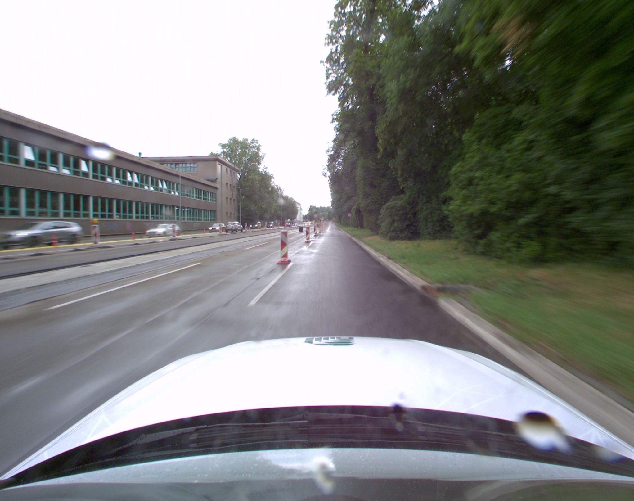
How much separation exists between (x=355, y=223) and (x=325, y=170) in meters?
20.4

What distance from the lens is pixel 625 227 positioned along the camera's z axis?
4.73 m

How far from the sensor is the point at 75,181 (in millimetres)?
31266

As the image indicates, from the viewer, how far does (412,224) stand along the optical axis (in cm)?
1993

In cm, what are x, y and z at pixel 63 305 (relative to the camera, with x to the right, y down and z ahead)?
(-440, 92, 547)

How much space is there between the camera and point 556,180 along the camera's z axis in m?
7.87

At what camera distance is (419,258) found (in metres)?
10.4

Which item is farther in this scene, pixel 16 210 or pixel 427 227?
pixel 16 210

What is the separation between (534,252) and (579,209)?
5.08 ft

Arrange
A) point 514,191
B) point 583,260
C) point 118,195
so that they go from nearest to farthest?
point 583,260 < point 514,191 < point 118,195

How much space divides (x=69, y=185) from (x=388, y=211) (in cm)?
3164

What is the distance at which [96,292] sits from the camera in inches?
249

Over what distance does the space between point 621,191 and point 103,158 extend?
43367 millimetres

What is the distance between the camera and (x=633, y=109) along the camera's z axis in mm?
3747

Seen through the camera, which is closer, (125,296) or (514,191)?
(125,296)

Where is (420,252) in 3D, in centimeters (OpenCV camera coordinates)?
(397, 4, 1142)

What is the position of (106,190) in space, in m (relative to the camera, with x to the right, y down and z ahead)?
(-24.60, -7.02, 35.51)

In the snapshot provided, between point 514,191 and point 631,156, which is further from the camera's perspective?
point 514,191

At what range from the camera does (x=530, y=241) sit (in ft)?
27.9

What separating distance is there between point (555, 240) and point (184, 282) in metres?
9.71

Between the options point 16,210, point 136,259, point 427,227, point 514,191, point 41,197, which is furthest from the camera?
point 41,197

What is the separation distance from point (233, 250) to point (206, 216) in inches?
2075

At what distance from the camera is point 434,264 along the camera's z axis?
8391mm
